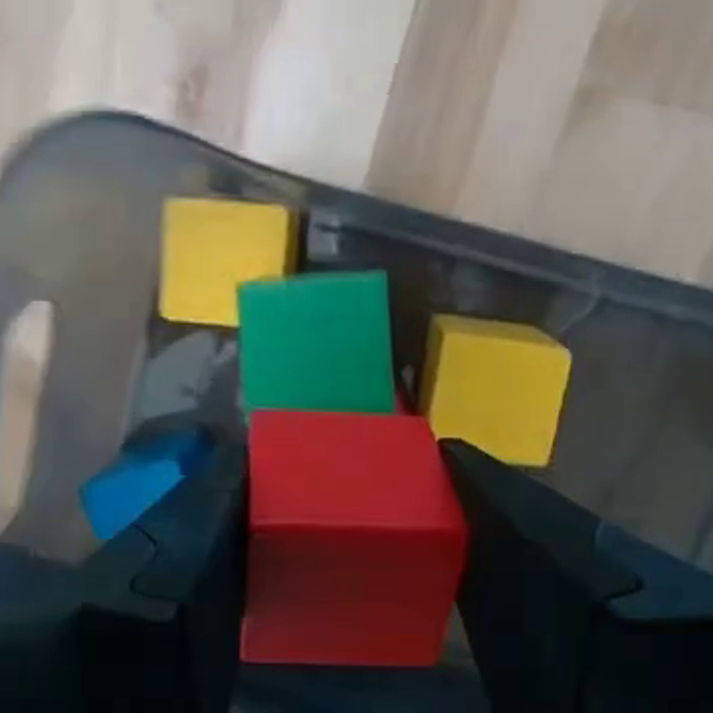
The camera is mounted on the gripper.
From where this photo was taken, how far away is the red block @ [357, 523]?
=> Around 8.5 cm
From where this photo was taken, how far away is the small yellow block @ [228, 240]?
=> Around 15.4 cm
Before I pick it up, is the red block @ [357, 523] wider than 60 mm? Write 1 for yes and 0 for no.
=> 0
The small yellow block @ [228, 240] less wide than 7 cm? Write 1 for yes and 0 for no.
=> 1
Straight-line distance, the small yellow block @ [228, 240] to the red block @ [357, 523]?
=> Around 8.9 cm
